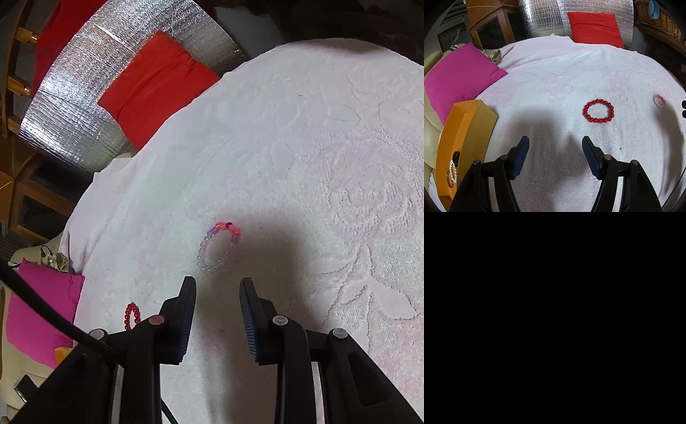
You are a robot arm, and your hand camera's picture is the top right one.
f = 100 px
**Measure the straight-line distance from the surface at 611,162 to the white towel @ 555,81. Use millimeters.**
239 mm

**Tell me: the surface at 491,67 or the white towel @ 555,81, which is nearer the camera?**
the white towel @ 555,81

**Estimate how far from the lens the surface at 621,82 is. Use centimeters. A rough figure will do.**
22 cm

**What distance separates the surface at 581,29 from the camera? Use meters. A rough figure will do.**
0.52 m

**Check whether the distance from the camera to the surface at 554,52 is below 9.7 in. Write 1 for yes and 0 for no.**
0

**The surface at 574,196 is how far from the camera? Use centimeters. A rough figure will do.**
10 cm

